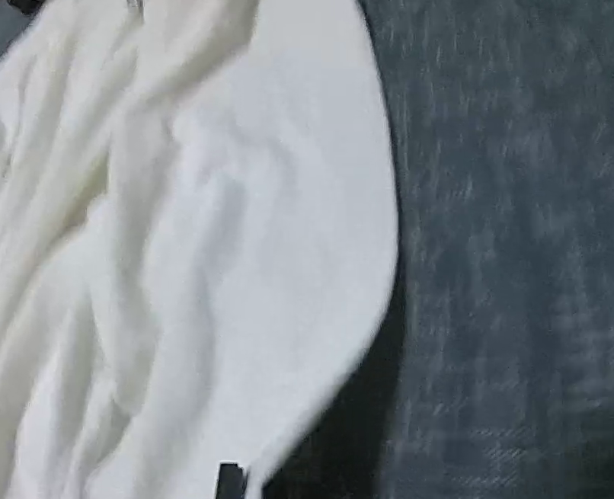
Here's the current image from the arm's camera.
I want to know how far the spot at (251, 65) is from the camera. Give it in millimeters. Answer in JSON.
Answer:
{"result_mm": 235}
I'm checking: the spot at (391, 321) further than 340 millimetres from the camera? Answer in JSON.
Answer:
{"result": false}
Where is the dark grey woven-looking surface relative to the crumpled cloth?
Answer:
The dark grey surface is to the right of the crumpled cloth.
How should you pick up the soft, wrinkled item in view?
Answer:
Pinch a fold and lift gently
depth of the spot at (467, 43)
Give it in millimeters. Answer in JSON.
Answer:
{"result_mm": 189}
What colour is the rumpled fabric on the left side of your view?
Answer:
White
